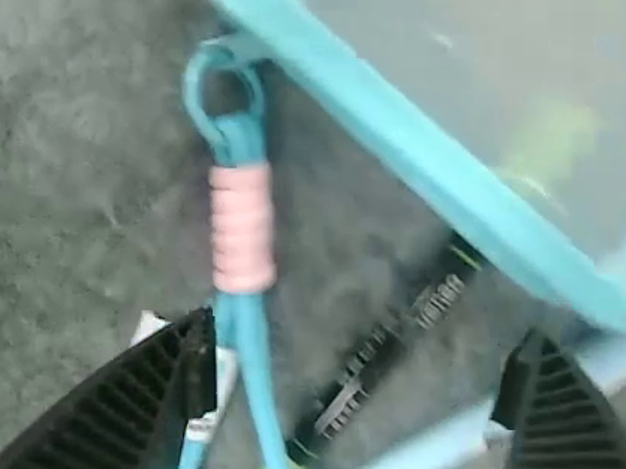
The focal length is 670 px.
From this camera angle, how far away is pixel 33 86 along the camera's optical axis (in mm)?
159

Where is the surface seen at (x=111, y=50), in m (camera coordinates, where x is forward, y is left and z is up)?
(0.158, 0.048, 0.044)

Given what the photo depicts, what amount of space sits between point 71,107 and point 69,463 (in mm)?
99

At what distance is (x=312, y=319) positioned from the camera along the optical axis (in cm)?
18.0

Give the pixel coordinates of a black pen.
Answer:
(381, 361)

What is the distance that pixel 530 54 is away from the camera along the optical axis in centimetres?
16.8

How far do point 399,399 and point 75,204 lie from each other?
10.1 cm

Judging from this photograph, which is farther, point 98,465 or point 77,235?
point 77,235

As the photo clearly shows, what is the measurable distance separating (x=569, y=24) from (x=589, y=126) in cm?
2.6

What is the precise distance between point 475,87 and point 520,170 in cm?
2.4

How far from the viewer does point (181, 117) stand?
16.4cm

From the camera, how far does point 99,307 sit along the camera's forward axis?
174 millimetres

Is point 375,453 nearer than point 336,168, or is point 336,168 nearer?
point 336,168

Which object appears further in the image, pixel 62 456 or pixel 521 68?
pixel 521 68

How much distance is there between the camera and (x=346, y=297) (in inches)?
7.05

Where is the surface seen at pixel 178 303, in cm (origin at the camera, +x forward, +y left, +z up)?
(17.6, 3.5, -1.8)

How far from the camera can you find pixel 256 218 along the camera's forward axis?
0.16 metres

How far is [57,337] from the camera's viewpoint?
0.17 metres
